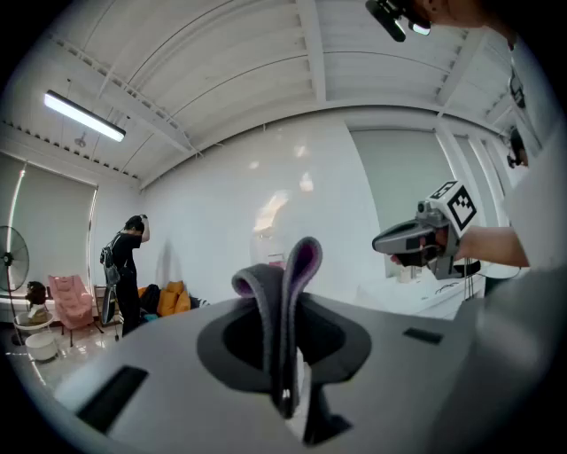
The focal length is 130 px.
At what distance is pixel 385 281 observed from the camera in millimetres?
950

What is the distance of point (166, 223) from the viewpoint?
177.1 cm

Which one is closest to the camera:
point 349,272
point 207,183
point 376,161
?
point 349,272

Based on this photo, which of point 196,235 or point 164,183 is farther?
point 164,183

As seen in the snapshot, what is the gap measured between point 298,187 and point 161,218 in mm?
2322

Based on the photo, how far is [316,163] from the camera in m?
1.290

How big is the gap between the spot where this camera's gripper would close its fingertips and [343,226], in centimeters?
114.8

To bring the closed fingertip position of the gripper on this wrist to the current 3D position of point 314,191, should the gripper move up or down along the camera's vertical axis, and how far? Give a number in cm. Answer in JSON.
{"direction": "up", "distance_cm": 40.4}

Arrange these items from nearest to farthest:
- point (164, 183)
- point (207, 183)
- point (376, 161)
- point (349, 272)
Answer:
point (349, 272) → point (376, 161) → point (207, 183) → point (164, 183)

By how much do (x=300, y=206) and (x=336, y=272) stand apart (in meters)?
0.684

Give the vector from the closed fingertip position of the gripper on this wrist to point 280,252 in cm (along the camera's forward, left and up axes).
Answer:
(74.2, 2.9, -10.7)

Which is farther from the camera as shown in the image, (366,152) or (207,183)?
(207,183)

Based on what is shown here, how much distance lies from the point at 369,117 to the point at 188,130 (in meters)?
2.482

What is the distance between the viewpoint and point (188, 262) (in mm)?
1520

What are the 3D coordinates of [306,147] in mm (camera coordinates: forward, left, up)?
(1349, -259, 887)

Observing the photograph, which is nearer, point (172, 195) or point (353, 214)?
point (353, 214)

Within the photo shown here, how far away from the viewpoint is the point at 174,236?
166.5 centimetres

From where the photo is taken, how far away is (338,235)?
1.127 m

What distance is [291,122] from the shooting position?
1.462 m

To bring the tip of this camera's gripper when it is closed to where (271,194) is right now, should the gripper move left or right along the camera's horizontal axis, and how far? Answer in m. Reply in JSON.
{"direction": "left", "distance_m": 0.133}

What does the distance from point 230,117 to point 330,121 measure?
127.5 cm

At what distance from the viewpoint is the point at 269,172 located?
4.616 ft

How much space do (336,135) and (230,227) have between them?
5.212 ft

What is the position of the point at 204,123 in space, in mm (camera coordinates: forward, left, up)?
(1392, 1078, 1411)

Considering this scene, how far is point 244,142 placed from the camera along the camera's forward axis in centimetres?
159.6

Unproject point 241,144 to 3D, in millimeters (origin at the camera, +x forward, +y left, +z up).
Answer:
(1602, 572, 1131)

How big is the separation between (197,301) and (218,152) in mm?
2029
